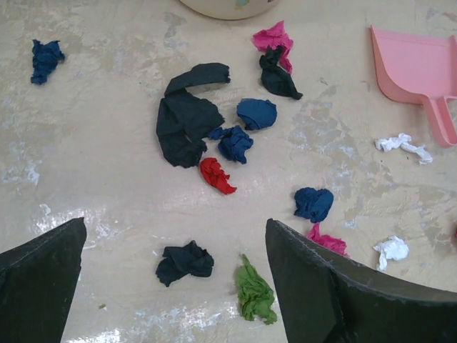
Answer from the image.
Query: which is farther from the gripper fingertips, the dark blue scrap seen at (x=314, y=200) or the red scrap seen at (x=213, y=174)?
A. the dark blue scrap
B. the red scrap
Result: A
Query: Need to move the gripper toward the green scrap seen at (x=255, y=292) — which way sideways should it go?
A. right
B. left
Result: A
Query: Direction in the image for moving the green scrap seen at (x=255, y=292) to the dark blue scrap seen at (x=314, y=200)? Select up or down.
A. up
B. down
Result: A
